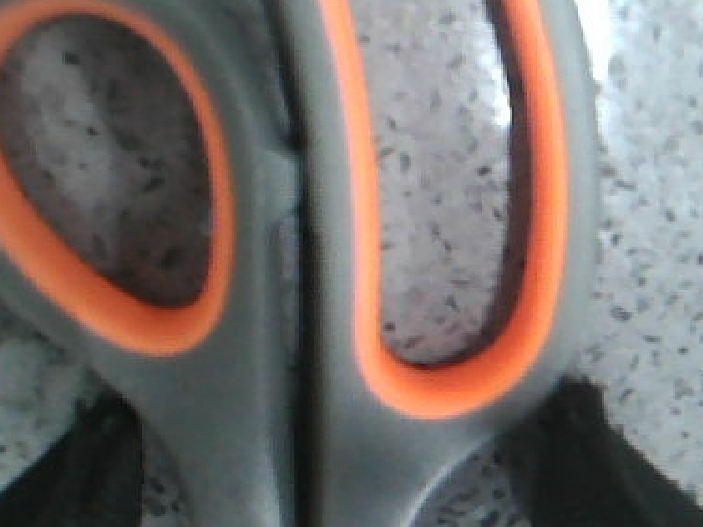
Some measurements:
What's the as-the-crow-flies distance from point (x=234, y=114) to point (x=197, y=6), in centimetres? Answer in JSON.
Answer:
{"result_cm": 1.3}
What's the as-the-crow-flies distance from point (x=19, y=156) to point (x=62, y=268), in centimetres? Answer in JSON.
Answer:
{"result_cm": 1.6}
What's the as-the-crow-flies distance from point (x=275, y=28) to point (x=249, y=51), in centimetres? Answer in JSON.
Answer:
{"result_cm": 0.4}
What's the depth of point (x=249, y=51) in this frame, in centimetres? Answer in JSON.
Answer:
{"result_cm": 10.6}
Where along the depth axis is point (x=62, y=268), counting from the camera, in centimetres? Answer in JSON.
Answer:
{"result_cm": 11.1}
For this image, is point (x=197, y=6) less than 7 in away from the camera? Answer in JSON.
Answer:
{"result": true}
